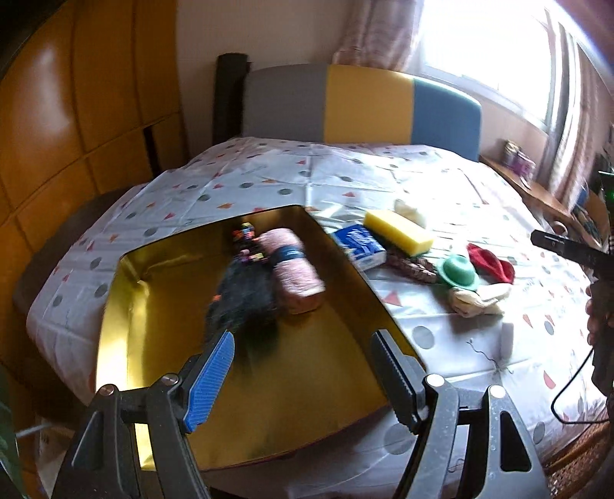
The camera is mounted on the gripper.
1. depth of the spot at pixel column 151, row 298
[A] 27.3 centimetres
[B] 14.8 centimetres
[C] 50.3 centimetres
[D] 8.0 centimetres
[A] 27.3 centimetres
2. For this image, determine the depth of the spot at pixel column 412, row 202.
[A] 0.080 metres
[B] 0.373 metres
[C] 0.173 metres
[B] 0.373 metres
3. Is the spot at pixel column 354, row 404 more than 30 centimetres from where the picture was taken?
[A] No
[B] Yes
[A] No
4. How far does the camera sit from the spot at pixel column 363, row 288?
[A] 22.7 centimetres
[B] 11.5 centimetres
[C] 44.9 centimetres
[A] 22.7 centimetres
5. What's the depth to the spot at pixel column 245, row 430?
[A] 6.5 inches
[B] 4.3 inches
[A] 6.5 inches
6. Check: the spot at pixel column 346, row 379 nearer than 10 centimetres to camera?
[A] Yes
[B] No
[B] No
